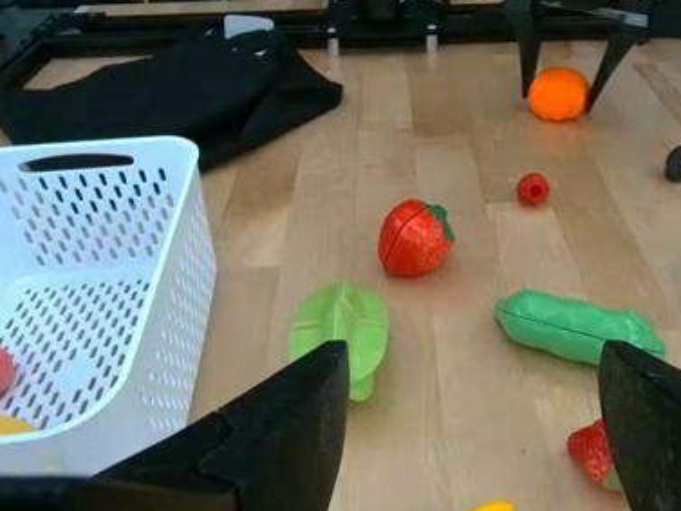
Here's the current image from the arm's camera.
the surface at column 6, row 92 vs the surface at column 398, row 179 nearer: The surface at column 398, row 179.
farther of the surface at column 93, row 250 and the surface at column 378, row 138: The surface at column 378, row 138.
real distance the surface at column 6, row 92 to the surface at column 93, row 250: 11 inches.
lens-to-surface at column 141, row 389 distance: 9 inches.
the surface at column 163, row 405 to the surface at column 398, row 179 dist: 10 inches.
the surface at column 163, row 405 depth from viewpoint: 10 inches.
